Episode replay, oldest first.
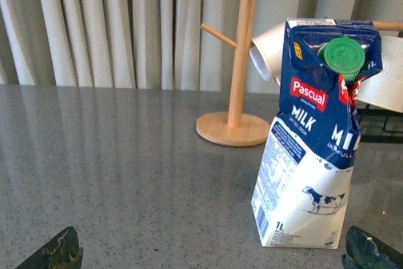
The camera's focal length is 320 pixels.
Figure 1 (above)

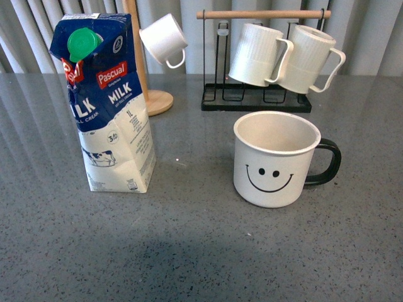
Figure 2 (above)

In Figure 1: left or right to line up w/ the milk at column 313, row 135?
right

